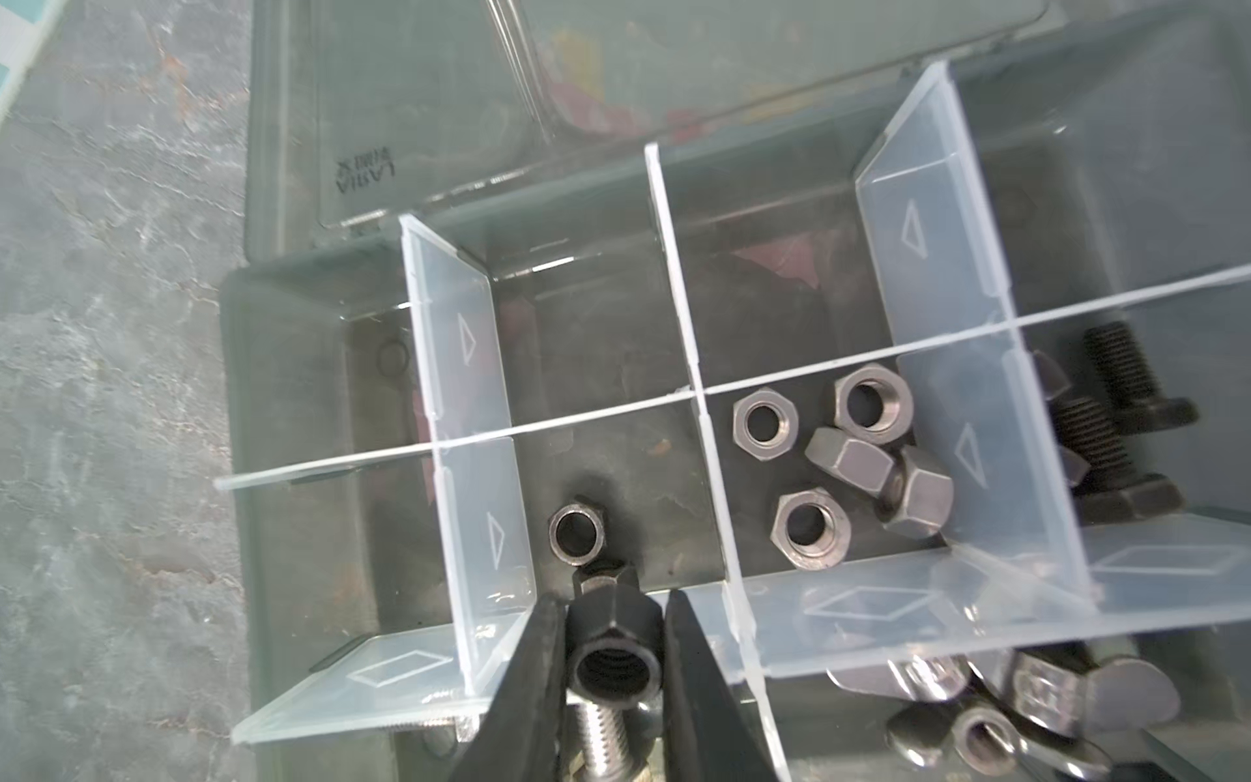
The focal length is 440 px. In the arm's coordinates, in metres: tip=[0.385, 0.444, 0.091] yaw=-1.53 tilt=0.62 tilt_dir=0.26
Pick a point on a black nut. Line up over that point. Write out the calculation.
Black nut: pixel (614, 666)
Going straight down, the gripper lands at: (609, 624)
Gap right in the picture ≈ 0.002 m
Gap up in the picture ≈ -0.005 m
Picture right, in the arm's axes = (cos(yaw), sin(yaw)) = (cos(-1.53), sin(-1.53)) = (0.041, -0.999)
Picture up, in the arm's axes = (-sin(yaw), cos(yaw)) = (0.999, 0.041)
Move = gap right * picture right + gap up * picture up = 0.002 * (0.041, -0.999) + (-0.005) * (0.999, 0.041) = (-0.005, -0.002) m
Target = tip + move = (0.385, 0.444) + (-0.005, -0.002) = (0.380, 0.442) m
Distance to move = sqrt((-0.005)^2 + (-0.002)^2) = 0.005 m
Lined up before the move (within 0.02 m)? 0.005 < 0.02, so yes
